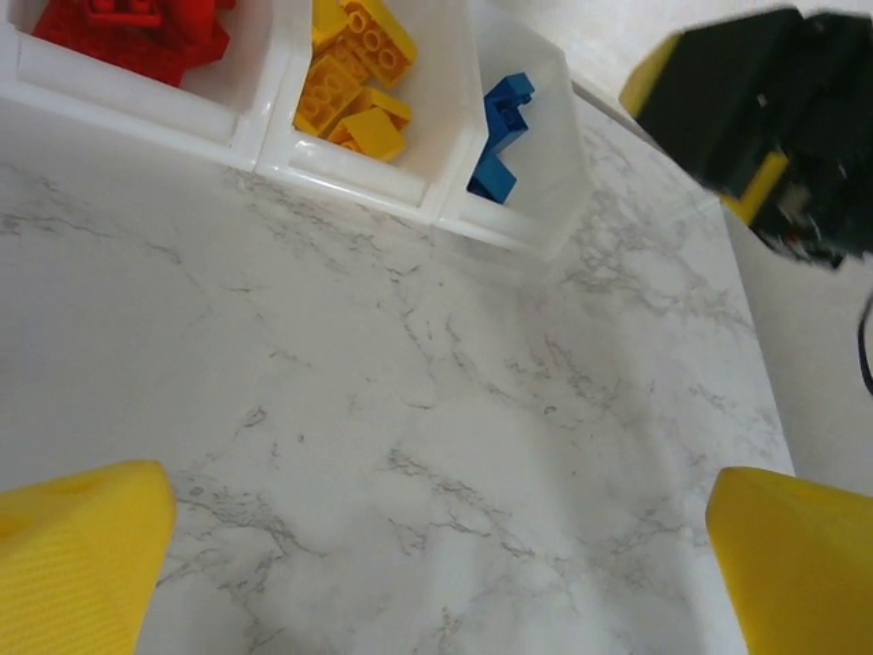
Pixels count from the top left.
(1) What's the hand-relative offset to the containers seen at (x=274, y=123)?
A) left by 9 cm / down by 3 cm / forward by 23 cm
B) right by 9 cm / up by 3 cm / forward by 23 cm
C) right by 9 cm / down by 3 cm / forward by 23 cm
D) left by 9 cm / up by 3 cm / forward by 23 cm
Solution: D) left by 9 cm / up by 3 cm / forward by 23 cm
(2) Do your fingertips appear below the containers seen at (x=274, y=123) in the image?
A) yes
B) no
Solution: A) yes
